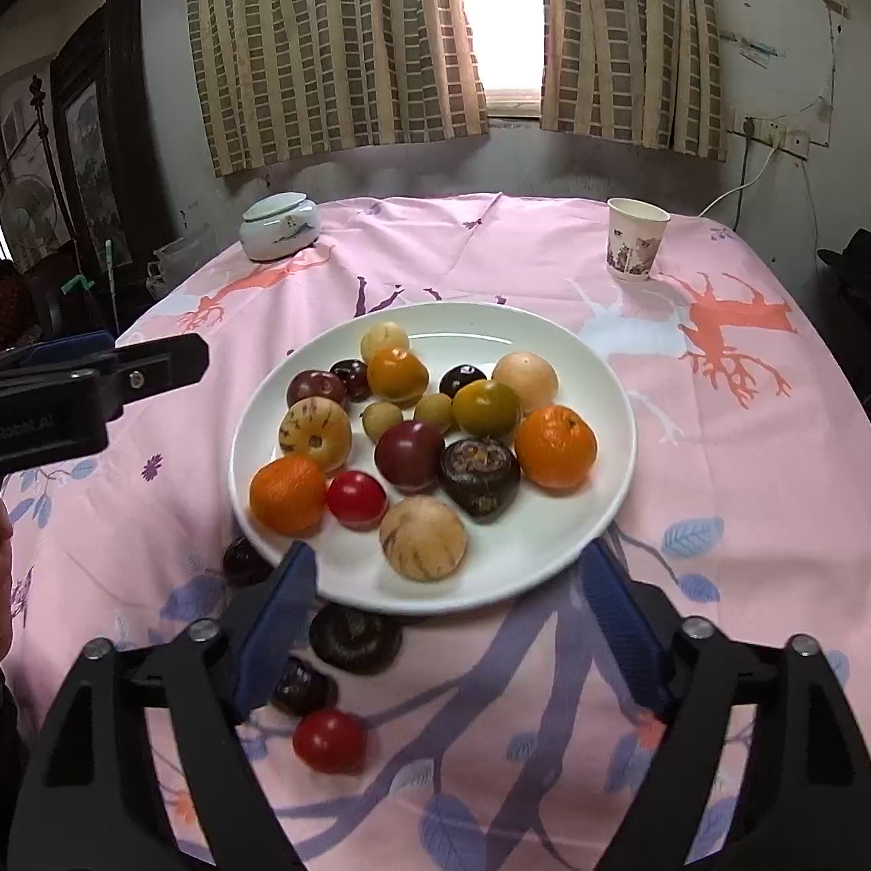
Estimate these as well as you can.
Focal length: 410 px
Question: Suppose the paper cup was accidentally set down in the larger dark round fruit near (407, 451)'s spot. To return it, should it go right or left in this view?
Answer: Right.

Question: If the larger dark round fruit near (407, 451) tows the paper cup behind it, which way is the pair heading in the image, right or left?
Answer: Left.

Question: Moving at the same steady speed straight from the camera, which could the gripper reach last, the red cherry tomato near (328, 739) or the paper cup?
Answer: The paper cup.

Question: In standard image coordinates, where y grows downward, which of the paper cup or the larger dark round fruit near (407, 451) has the smaller y value?
Answer: The paper cup.

Question: Cropping away the upper part of the picture bit by bit, which of the paper cup or the red cherry tomato near (328, 739) is the last to remain?
Answer: The red cherry tomato.

